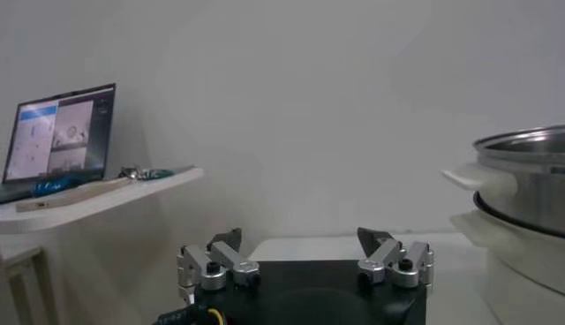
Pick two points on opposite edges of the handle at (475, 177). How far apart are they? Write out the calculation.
Actual size ≈ 8.1 cm
Edge pixels: (446, 170), (516, 188)
Size in the image = √((516 − 446)² + (188 − 170)²) = 72 px
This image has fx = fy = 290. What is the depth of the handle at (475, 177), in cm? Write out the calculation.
Depth = focal length × actual size ÷ size in the image = 290 × 8.1 ÷ 72 = 32.6 cm
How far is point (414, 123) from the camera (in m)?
0.630
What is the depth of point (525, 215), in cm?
27.1
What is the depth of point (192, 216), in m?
0.838
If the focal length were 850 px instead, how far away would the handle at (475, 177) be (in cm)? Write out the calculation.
Depth = focal length × actual size ÷ size in the image = 850 × 8.1 ÷ 72 = 95.6 cm
